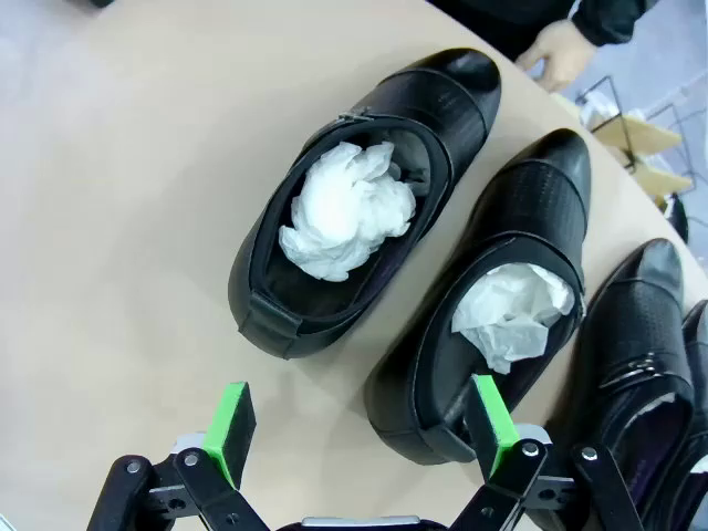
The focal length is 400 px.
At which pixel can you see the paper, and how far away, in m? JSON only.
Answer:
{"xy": [349, 211], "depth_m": 0.196}

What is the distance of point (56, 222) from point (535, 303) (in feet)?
1.060

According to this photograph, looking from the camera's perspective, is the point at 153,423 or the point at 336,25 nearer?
the point at 153,423

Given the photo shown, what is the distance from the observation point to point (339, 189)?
0.194m

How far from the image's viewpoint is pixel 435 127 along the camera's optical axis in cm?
22.1

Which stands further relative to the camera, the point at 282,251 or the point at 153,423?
the point at 153,423

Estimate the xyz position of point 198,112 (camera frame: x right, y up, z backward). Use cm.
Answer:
(-11.5, 11.9, -26.6)

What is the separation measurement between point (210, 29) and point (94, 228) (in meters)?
0.187

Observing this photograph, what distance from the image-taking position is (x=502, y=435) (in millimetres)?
97

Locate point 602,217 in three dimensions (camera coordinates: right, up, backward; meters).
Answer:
(0.221, 0.050, -0.309)

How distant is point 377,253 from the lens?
0.686ft

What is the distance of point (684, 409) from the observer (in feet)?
0.675

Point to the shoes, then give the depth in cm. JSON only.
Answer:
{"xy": [443, 100], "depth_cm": 23.5}

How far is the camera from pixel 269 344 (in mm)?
189

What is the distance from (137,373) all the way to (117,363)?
16mm

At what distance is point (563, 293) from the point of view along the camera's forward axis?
0.614 ft

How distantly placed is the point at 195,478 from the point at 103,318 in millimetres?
203

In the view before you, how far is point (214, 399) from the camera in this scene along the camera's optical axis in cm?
24.0

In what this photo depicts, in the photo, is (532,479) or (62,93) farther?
(62,93)
